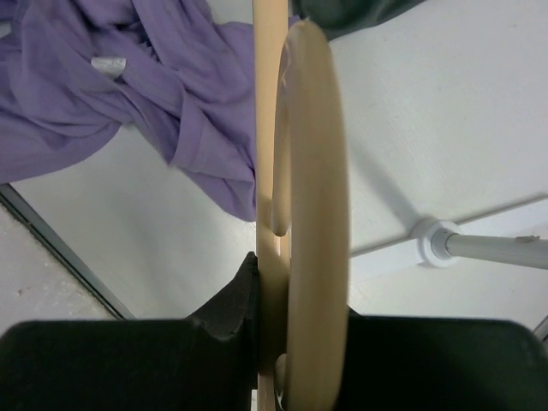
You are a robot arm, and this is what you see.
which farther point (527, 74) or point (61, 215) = point (527, 74)
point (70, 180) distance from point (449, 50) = 45.8 centimetres
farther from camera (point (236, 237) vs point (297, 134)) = point (236, 237)
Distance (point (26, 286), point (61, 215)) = 7.6 centimetres
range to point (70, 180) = 33.8 centimetres
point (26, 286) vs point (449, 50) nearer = point (26, 286)
